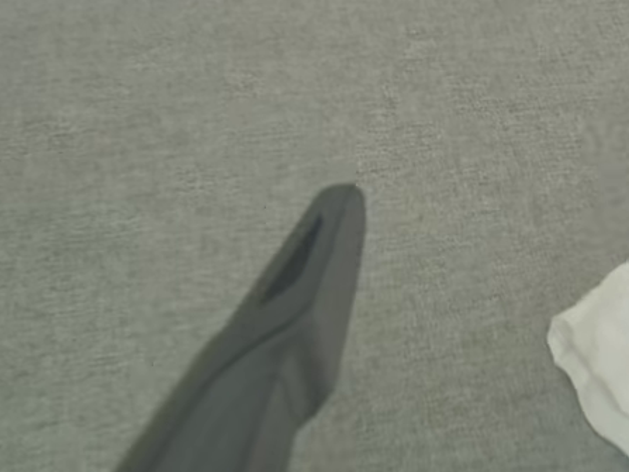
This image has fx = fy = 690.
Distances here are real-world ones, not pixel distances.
**Question:** Measure how far pixel (x=486, y=457) and pixel (x=541, y=95) are from each other.
**Answer:** 0.115 metres

**Question:** Measure how far pixel (x=161, y=33) and pixel (x=111, y=402) are from each other.
**Answer:** 0.123 metres

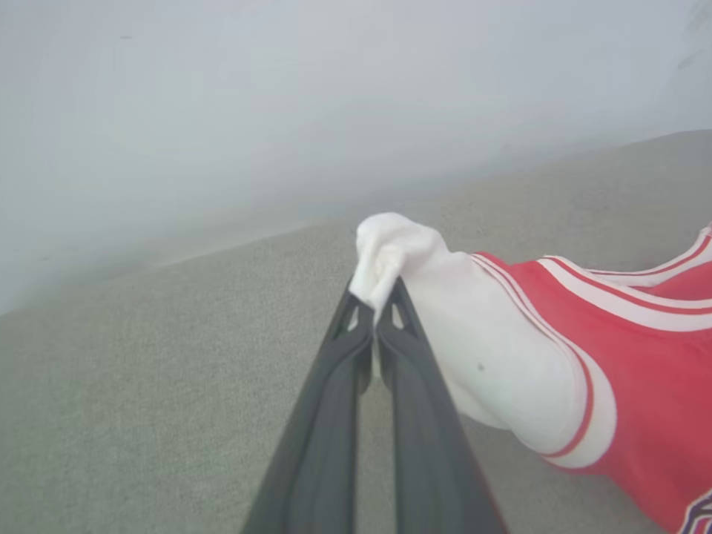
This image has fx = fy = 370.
**Question:** Measure how far pixel (x=119, y=278) and pixel (x=610, y=181) are from each other.
**Answer:** 0.560 metres

**Question:** Measure how far pixel (x=619, y=39) and pixel (x=502, y=239) are from each other.
**Answer:** 0.429 metres

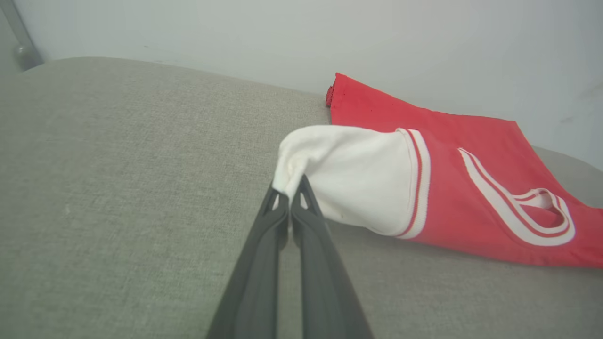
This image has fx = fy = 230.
**Question:** Measure how far pixel (x=144, y=145) and pixel (x=503, y=291) are from each other.
**Answer:** 0.327 metres

**Question:** Measure how far pixel (x=327, y=65) and pixel (x=53, y=256) are from each other.
**Answer:** 0.525 metres

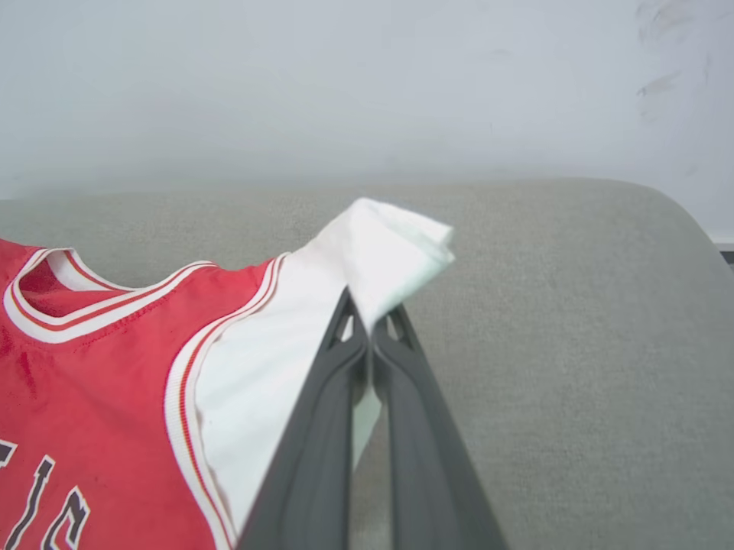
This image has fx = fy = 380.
**Question:** Measure how far pixel (x=707, y=410) and pixel (x=244, y=45) are from each other.
**Answer:** 0.597 metres

**Question:** Measure how far pixel (x=656, y=208) and pixel (x=581, y=513) are from each other.
**Answer:** 0.315 metres

